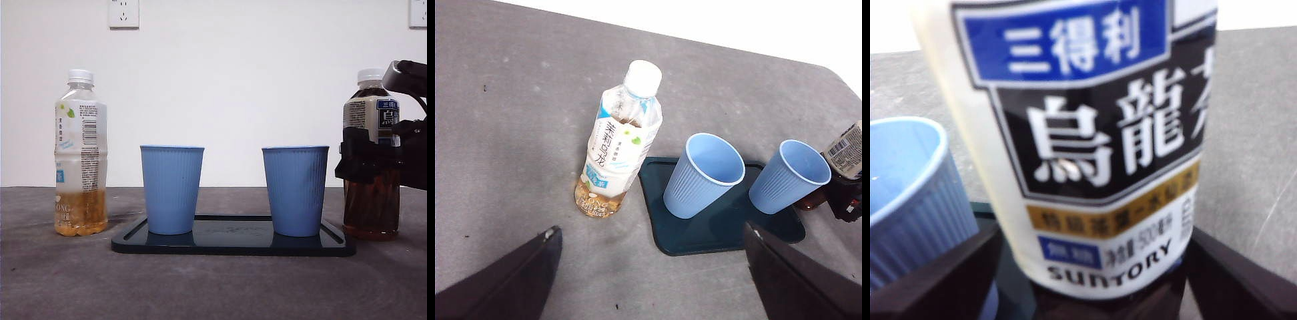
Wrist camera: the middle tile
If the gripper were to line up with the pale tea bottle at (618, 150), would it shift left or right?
left
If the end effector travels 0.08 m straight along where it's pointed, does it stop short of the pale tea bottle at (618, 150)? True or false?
True
